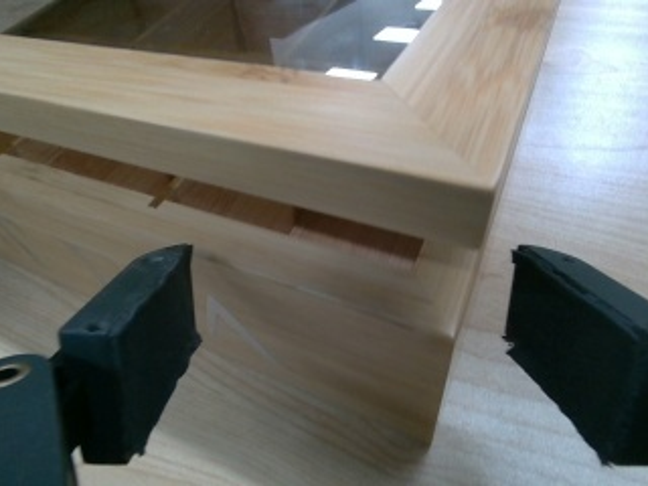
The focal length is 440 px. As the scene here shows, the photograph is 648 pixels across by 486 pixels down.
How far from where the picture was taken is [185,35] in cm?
21.2

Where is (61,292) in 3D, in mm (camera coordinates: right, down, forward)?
(-120, 23, 198)

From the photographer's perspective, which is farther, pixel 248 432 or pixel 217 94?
pixel 248 432

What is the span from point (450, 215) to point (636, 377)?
0.118ft

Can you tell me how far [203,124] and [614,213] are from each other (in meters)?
0.179

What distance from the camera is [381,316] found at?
9.2cm

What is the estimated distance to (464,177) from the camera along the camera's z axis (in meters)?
0.057

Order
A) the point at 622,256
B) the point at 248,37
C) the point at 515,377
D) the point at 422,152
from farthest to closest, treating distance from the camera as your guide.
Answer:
the point at 248,37 → the point at 622,256 → the point at 515,377 → the point at 422,152

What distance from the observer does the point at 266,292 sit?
0.349 ft

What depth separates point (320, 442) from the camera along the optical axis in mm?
143

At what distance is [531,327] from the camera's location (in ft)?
0.286

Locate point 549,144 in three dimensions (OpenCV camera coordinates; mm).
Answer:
(109, -47, 214)

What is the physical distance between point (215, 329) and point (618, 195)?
0.174 metres

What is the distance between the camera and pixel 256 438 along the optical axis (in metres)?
0.147

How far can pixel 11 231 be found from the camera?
172 millimetres

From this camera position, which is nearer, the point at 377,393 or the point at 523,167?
the point at 377,393

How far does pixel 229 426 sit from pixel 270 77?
11.9 centimetres

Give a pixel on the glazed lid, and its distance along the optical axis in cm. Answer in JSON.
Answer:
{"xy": [193, 112], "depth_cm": 7.4}
